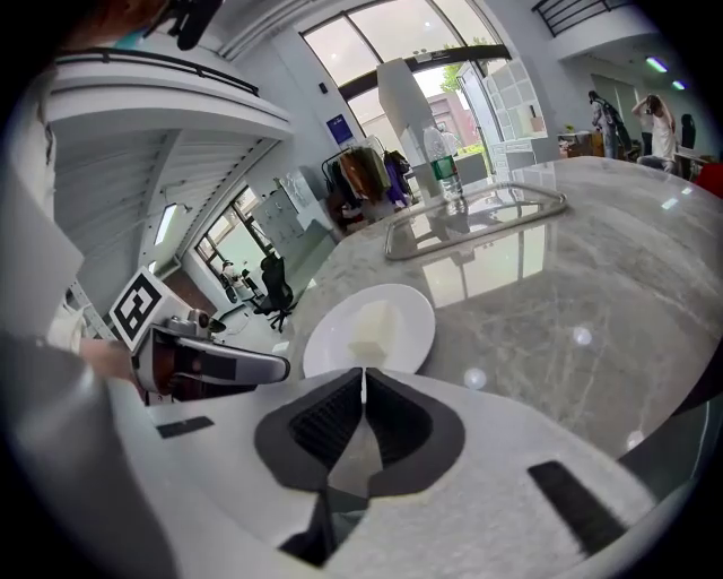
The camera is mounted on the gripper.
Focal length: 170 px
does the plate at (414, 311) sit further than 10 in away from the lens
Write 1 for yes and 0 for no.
0
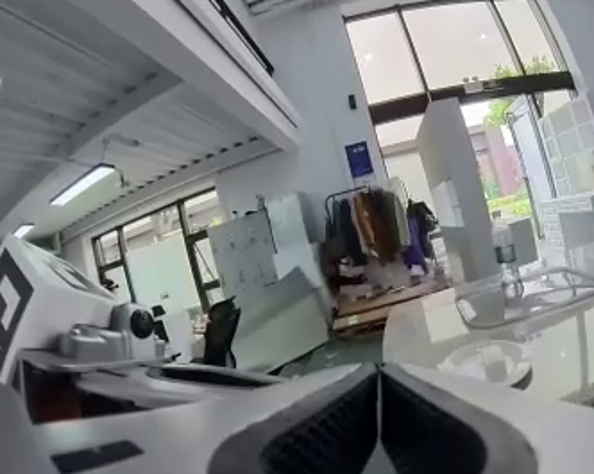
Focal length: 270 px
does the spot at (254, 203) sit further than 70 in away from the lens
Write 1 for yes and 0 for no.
1
